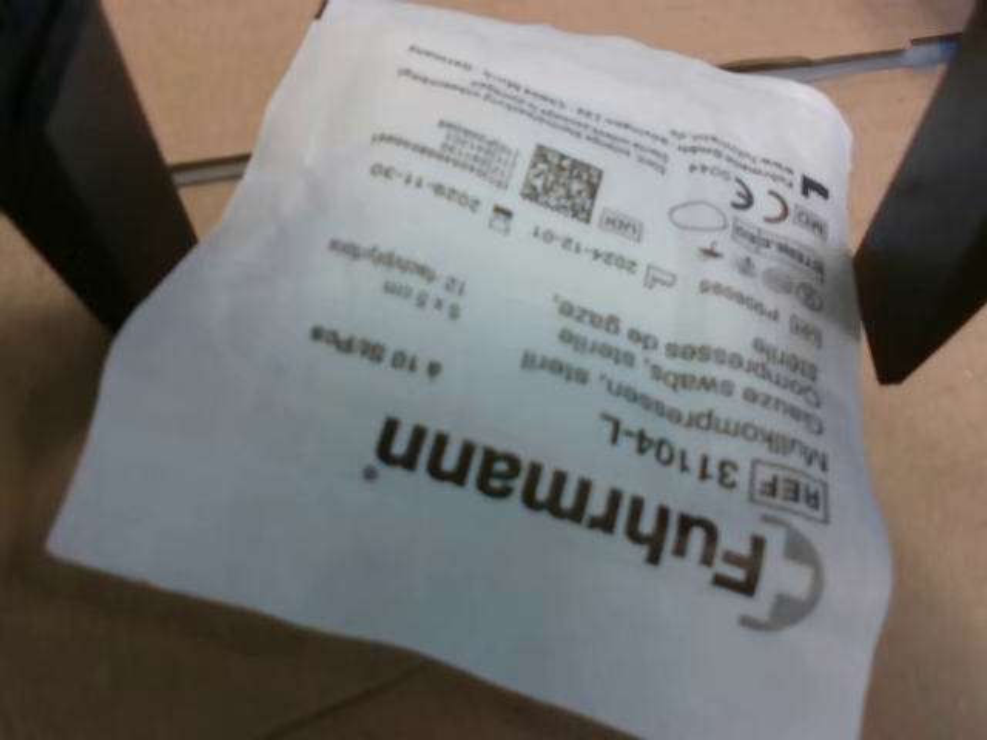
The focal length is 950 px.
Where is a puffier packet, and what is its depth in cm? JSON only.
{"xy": [488, 396], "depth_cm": 8.6}
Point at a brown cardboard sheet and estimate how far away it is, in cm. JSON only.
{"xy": [207, 60], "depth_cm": 14.7}
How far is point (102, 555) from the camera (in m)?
0.081
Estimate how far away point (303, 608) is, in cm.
8.2
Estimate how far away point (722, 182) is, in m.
0.110
